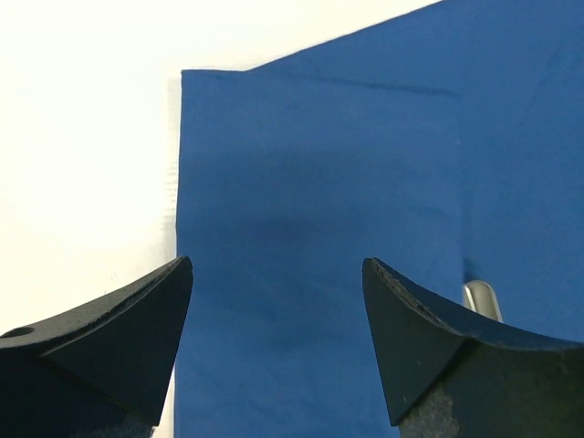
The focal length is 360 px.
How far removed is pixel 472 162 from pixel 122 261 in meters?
0.26

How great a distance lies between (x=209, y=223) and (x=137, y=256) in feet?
0.17

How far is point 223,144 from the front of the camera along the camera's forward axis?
241 millimetres

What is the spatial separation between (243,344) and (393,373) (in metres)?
0.17

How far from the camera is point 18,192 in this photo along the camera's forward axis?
223 mm

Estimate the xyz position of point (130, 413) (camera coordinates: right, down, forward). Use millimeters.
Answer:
(-42, 50, 94)

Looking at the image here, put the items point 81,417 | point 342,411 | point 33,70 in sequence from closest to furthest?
point 81,417
point 33,70
point 342,411

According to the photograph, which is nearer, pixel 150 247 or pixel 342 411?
pixel 150 247

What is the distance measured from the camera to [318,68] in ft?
0.82

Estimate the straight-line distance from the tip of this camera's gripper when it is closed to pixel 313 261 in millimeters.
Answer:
111

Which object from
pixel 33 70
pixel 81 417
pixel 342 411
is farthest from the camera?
pixel 342 411

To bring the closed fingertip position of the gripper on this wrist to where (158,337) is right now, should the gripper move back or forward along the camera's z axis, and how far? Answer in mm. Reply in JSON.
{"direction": "back", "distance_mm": 37}

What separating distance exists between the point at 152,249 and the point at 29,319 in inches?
3.50

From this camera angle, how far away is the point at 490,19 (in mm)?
268

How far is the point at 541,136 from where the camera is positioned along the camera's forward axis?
283mm

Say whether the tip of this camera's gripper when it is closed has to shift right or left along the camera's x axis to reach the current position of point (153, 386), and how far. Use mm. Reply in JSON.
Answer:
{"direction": "left", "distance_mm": 37}

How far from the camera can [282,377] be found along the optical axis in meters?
0.26

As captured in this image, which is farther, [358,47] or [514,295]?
[514,295]

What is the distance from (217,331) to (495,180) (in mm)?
239

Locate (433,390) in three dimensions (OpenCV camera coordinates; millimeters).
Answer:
(31, 36, 77)

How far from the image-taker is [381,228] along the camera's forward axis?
0.27m

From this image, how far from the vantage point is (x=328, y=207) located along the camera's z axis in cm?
25.7

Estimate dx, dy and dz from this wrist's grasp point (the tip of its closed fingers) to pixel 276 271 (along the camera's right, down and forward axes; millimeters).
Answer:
(-5, 17, 104)

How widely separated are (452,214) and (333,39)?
156 millimetres

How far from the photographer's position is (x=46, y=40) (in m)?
0.22

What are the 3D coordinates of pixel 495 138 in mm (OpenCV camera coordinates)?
(160, -66, 276)

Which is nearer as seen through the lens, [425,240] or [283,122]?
[283,122]
